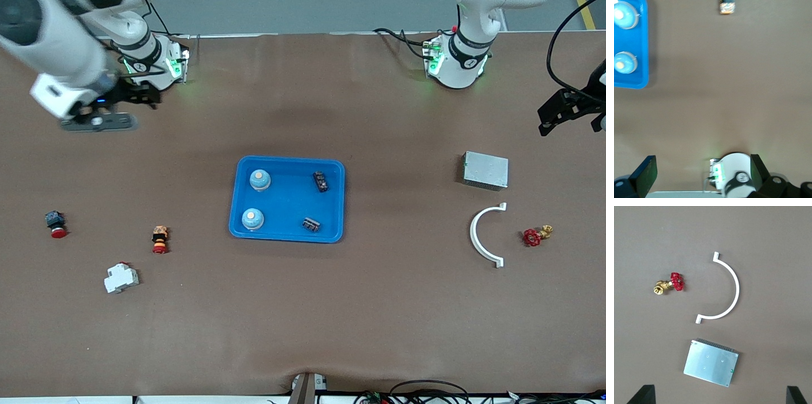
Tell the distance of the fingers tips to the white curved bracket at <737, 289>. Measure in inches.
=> It measures 17.5 inches.
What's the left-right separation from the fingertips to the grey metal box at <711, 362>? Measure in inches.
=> About 2.1 inches to the left.
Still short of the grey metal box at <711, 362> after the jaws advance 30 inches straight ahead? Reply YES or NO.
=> NO.
